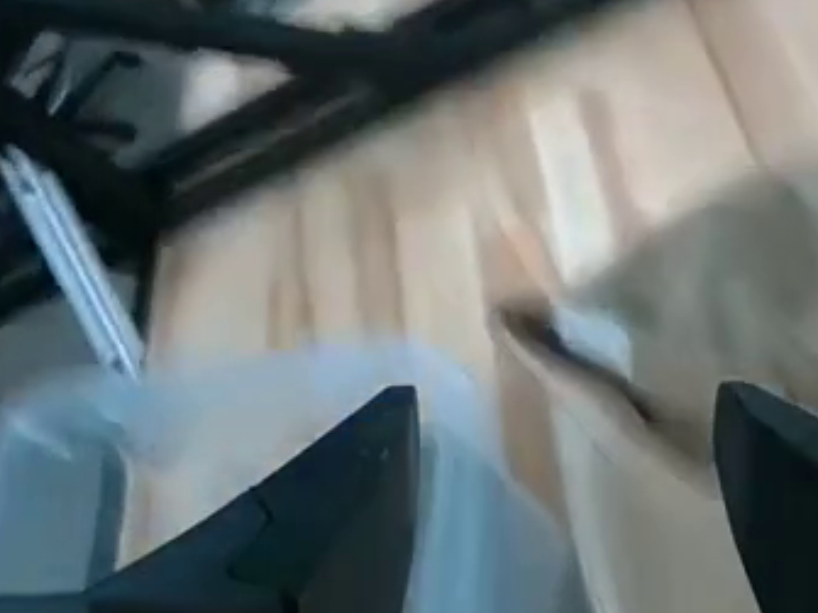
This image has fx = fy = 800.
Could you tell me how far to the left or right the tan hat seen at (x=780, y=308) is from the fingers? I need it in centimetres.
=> Right: 8.9cm.
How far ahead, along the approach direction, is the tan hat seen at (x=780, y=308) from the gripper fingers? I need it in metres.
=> 0.174m.
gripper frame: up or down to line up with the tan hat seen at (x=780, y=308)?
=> Down.
